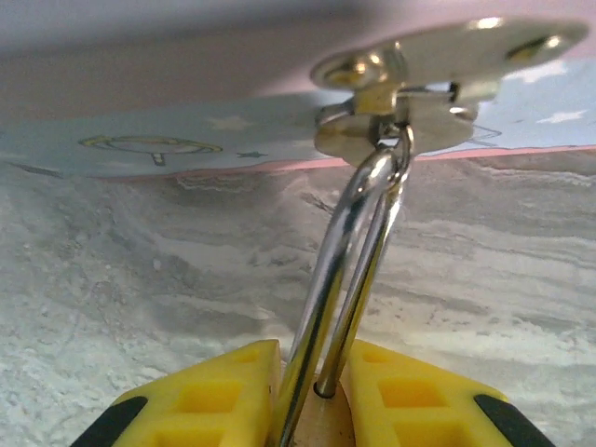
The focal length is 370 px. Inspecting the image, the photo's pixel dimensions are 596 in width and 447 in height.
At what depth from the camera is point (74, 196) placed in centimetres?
10.5

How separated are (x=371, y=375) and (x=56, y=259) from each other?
0.308ft

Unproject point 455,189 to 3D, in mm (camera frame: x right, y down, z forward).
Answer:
(39, -9, 93)

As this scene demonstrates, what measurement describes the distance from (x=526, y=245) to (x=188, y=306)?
90 millimetres

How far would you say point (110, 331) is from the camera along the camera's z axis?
10.3 centimetres

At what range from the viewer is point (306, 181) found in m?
0.097

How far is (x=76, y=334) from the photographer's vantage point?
0.343ft

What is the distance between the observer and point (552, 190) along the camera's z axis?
0.296 feet

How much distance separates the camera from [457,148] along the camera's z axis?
8.4cm

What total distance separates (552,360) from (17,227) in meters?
0.151

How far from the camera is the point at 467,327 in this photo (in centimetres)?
9.2

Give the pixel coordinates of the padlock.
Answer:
(339, 271)

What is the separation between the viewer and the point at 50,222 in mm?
106

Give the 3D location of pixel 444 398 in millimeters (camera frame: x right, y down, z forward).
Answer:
(25, 30, 63)

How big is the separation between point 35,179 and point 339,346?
0.325ft
